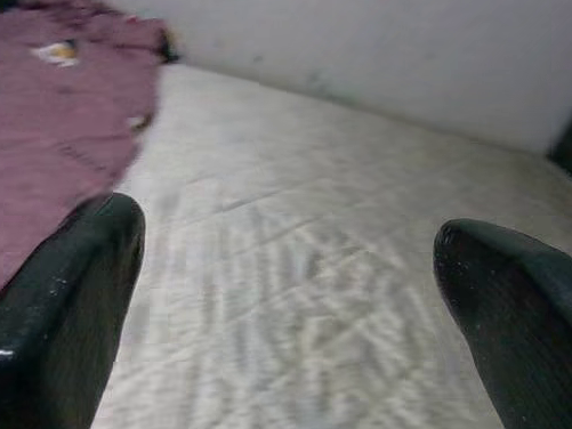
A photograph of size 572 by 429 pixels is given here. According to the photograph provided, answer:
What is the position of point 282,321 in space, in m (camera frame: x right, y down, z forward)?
(-0.005, 0.135, 0.595)

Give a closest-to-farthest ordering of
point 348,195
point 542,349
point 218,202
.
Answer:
point 542,349 < point 218,202 < point 348,195

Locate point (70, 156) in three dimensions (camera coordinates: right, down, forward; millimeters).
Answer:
(-340, -91, 711)

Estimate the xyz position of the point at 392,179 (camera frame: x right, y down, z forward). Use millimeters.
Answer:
(235, -78, 1046)

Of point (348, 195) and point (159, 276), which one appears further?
point (348, 195)

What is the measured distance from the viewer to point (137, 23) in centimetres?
114.3

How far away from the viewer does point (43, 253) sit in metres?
0.07

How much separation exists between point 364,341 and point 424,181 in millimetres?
585

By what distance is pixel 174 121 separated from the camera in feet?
3.15

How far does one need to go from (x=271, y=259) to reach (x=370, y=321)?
6.45 inches

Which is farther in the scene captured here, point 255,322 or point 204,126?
point 204,126

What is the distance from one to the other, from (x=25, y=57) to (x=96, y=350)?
102.4 cm

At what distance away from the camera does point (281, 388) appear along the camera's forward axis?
51.3 centimetres

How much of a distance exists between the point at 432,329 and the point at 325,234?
0.726 feet

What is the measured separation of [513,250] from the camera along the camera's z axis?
8.1 centimetres

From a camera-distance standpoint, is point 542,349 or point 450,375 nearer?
point 542,349

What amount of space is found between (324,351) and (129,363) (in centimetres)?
23.1

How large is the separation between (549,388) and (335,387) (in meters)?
0.50

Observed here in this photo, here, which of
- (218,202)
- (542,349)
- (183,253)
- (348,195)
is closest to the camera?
(542,349)

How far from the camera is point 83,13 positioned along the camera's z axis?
3.660 feet

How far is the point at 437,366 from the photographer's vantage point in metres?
0.61

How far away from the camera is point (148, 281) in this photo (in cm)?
58.0

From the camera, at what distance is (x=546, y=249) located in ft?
0.26
